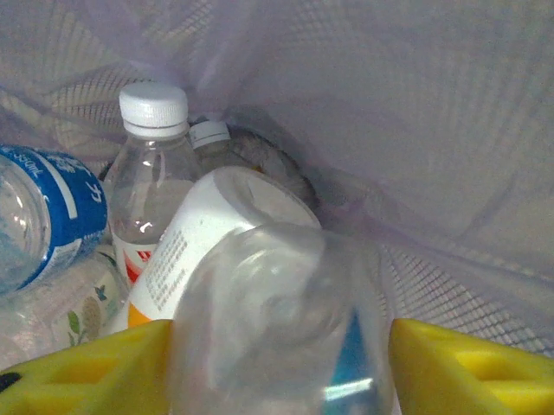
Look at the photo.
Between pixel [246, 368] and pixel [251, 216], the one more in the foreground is pixel [246, 368].
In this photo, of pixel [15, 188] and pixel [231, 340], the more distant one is pixel [15, 188].
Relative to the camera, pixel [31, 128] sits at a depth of 159 mm.
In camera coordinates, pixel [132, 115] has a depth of 157 mm.
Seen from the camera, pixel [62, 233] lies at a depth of 141 mm.
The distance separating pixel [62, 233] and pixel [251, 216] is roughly 82 mm.
